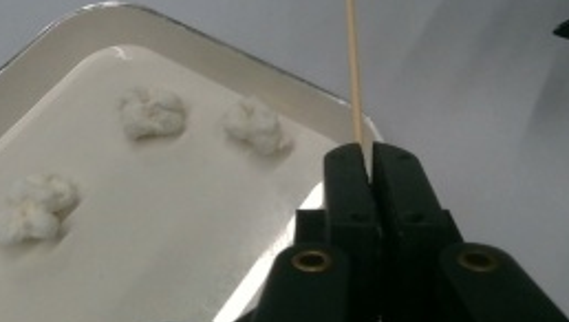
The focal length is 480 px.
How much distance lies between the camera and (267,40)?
8.46 inches

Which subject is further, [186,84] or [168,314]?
[186,84]

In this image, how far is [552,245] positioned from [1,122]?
21.1 centimetres

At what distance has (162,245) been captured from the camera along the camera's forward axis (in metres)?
0.169

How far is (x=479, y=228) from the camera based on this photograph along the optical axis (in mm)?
166

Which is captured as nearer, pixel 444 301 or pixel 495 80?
pixel 444 301

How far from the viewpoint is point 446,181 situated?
17.6 centimetres

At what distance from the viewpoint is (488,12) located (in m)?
0.214

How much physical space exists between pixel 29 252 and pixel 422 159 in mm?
145

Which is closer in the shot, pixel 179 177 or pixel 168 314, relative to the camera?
pixel 168 314

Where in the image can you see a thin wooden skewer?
(351, 34)

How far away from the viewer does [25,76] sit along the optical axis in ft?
0.642

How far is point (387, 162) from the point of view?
0.313 ft

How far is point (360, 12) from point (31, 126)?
0.148m

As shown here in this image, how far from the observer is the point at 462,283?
2.54 inches

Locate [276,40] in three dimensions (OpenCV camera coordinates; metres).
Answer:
(-0.003, -0.054, 0.214)

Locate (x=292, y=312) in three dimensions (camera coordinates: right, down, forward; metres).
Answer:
(0.001, 0.019, 0.061)

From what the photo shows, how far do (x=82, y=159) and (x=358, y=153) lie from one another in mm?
124
